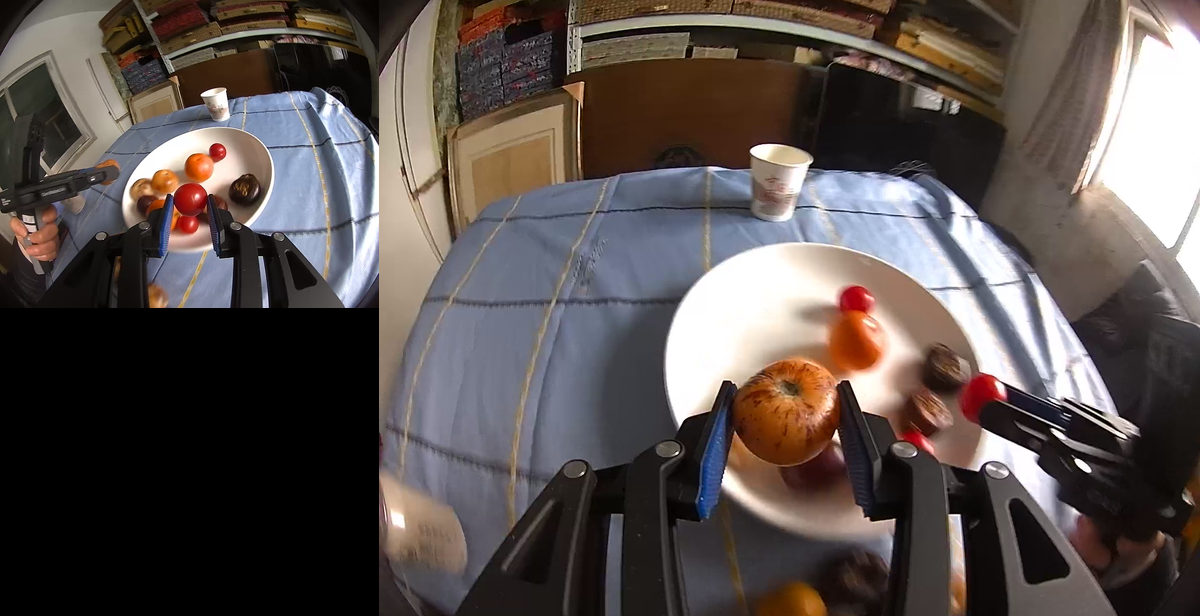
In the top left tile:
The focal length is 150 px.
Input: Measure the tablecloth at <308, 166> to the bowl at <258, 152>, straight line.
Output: 3.7 inches.
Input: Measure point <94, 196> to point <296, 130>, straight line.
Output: 21.2 inches.
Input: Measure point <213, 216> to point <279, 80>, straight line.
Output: 46.5 inches.
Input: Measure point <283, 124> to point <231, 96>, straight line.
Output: 36.6 inches.
